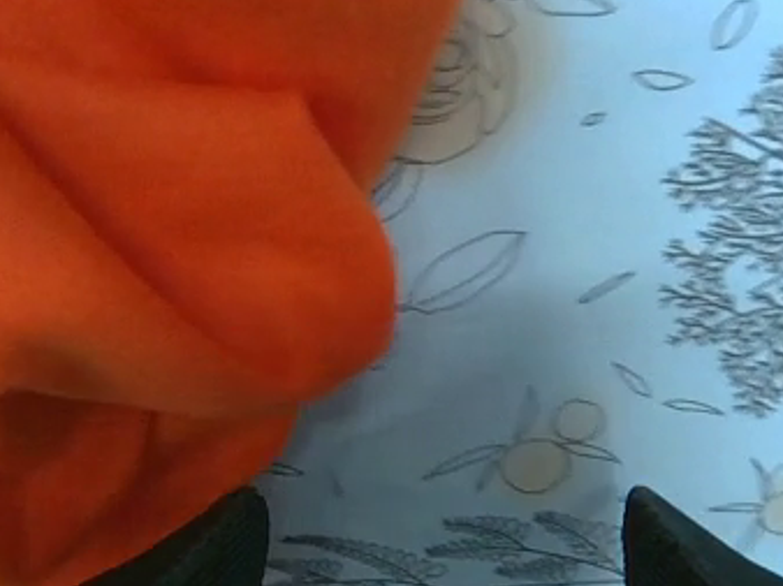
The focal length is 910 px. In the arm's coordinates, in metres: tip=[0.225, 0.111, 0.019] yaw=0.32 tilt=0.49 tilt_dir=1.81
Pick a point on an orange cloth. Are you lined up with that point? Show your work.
Orange cloth: at (61, 91)
Spot straight below the gripper: (440, 486)
Error right in the picture ≈ -0.044 m
Error up in the picture ≈ 0.066 m
Picture right, in the arm's axes = (cos(yaw), sin(yaw)) = (cos(0.32), sin(0.32)) = (0.949, 0.315)
Picture up, in the arm's axes = (-sin(yaw), cos(yaw)) = (-0.315, 0.949)
Move = error right × picture right + error up × picture up = -0.044 × (0.949, 0.315) + 0.066 × (-0.315, 0.949) = (-0.063, 0.049) m
Target = tip + move = (0.225, 0.111) + (-0.063, 0.049) = (0.162, 0.160) m
Distance to move = √((-0.063)² + 0.049²) = 0.080 m
Lined up (within 0.02 m)? 0.080 ≥ 0.02, so no
